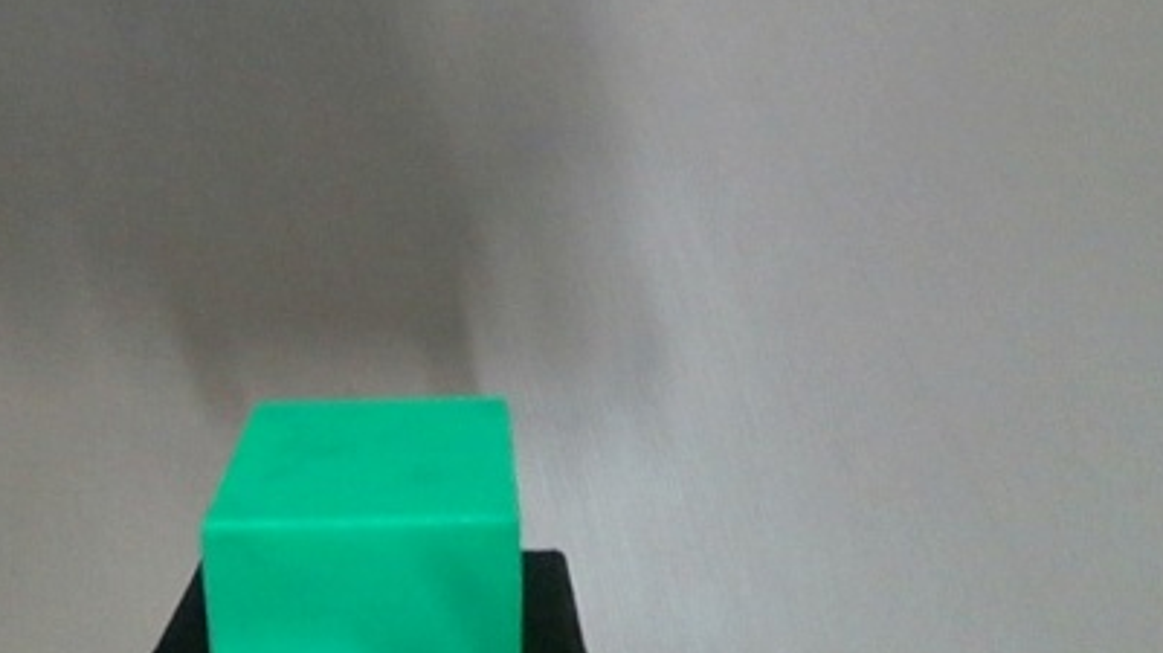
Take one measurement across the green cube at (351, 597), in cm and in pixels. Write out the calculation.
Actual span ≈ 3.5 cm
Opposite edges: (207, 602), (520, 593)
Span in the image = √((520 - 207)² + (602 - 593)²) = 313 px
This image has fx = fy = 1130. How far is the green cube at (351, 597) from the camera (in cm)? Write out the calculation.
Depth = focal length · actual span / span in the image = 1130 · 3.5 / 313 = 12.6 cm
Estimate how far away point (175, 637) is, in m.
0.135
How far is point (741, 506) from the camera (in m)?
0.206
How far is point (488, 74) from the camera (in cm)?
20.0
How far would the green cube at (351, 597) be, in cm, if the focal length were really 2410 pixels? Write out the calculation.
Depth = focal length · actual span / span in the image = 2410 · 3.5 / 313 = 26.9 cm
